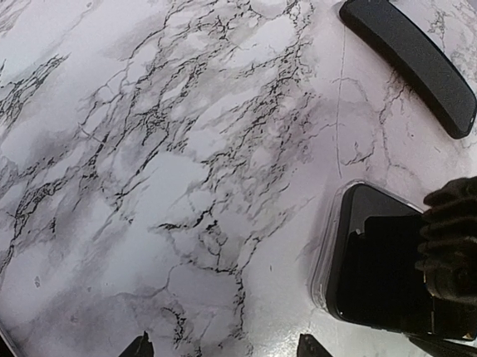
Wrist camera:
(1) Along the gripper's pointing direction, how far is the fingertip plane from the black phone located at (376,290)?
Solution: Roughly 0.03 m
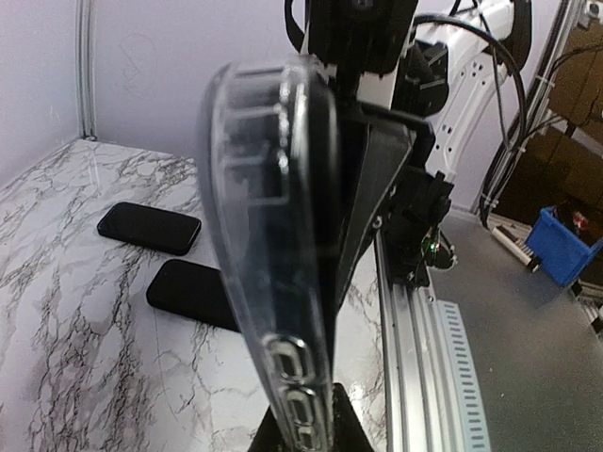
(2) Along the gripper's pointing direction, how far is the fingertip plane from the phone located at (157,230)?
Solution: Roughly 0.32 m
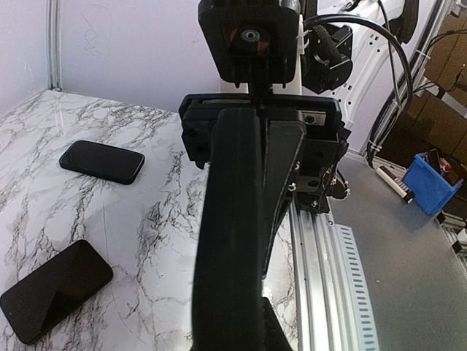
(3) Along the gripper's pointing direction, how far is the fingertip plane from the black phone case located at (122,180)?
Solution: Roughly 0.27 m
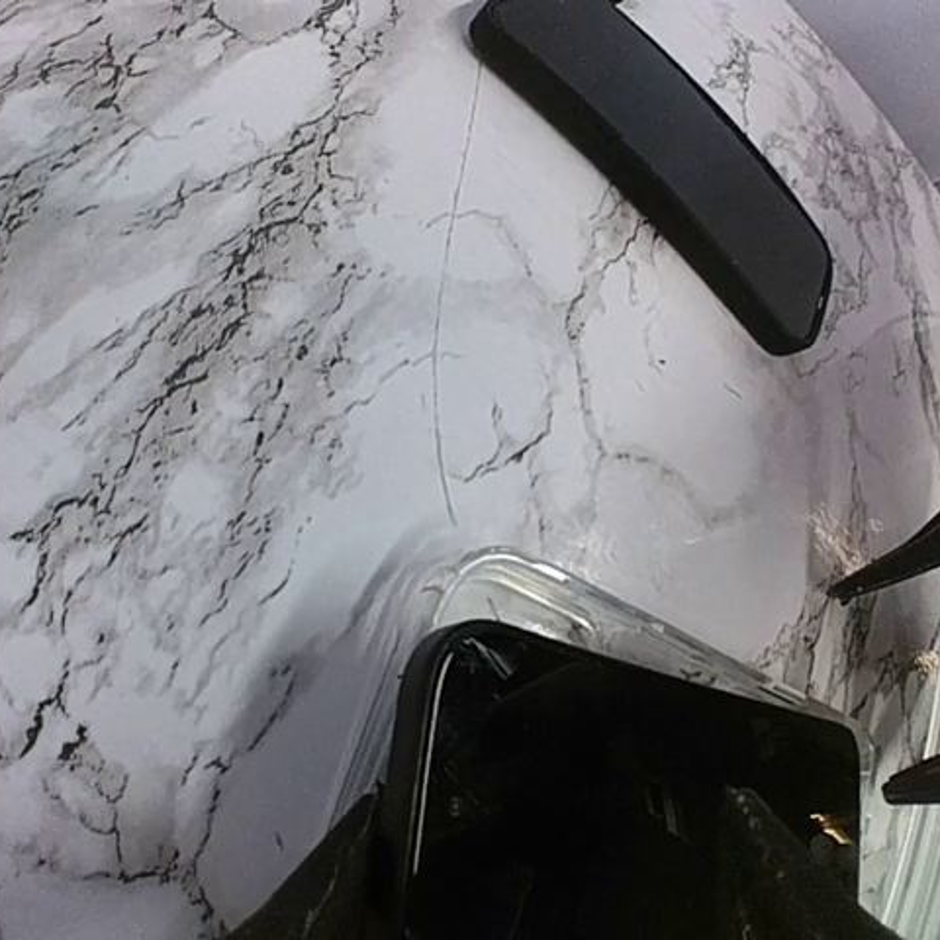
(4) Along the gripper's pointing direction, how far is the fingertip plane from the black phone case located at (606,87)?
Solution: Roughly 0.15 m
